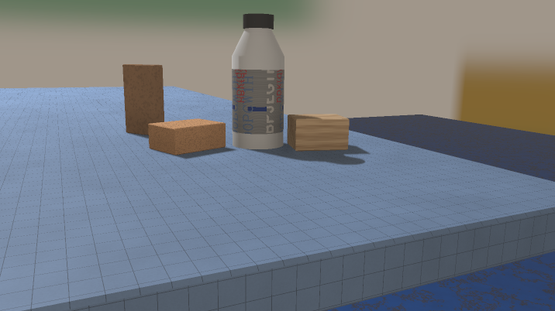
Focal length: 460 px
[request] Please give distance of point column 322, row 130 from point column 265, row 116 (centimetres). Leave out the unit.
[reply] 5.6
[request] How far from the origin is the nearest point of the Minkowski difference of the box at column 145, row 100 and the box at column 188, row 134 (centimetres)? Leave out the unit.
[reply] 5.7
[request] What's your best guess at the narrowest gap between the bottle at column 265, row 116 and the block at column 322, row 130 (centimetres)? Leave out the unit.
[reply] 0.4
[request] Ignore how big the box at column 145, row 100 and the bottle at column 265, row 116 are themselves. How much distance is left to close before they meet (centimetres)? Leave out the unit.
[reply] 9.4
